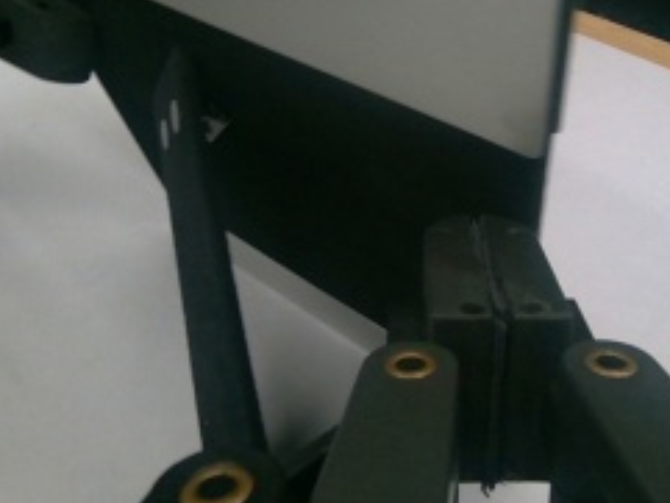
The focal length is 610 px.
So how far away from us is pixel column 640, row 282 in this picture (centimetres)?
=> 23.9 cm
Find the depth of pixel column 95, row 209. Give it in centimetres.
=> 27.9 cm
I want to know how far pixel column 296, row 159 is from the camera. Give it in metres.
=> 0.156 m
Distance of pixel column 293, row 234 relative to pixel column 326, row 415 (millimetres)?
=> 62 mm
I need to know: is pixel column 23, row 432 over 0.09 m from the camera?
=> yes
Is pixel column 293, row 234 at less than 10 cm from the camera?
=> no
